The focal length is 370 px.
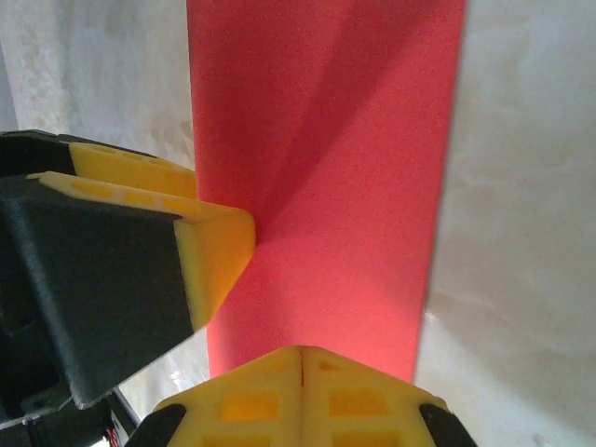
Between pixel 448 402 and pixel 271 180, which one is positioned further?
pixel 271 180

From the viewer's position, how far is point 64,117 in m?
0.330

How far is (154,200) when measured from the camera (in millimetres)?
104

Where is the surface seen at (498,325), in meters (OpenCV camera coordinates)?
(0.048, 0.023, 0.087)

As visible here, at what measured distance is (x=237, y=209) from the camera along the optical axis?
4.92 inches

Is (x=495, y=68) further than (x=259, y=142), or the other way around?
(x=259, y=142)

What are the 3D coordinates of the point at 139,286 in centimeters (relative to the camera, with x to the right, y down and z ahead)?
(-4.0, 1.5, 9.2)

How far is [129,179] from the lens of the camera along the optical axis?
149 mm

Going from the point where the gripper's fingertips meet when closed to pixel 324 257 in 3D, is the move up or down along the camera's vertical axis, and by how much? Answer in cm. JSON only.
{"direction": "up", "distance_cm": 2.5}

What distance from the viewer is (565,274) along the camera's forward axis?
75 millimetres

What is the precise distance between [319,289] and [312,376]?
0.055 m

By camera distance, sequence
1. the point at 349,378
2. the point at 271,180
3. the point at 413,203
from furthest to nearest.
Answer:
the point at 271,180, the point at 413,203, the point at 349,378

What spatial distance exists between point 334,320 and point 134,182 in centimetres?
9.8

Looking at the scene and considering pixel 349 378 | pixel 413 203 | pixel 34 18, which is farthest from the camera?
pixel 34 18

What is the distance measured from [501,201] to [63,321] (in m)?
0.105

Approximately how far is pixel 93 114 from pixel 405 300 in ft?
0.881

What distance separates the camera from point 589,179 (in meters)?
0.069

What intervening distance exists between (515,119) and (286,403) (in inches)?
2.85

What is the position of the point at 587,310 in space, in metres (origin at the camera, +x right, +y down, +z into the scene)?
(0.058, 0.017, 0.073)

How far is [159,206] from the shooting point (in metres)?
0.100

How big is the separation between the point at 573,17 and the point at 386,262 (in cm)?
6.7

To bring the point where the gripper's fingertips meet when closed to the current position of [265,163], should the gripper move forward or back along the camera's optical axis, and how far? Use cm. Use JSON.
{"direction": "forward", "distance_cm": 4.2}

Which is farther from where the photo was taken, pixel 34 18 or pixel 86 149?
pixel 34 18

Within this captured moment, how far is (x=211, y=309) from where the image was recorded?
0.354 ft

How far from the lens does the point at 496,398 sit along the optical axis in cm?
9.1

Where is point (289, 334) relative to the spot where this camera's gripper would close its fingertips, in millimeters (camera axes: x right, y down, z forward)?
(-4, 8, 53)

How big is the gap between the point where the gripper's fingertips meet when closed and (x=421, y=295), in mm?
38
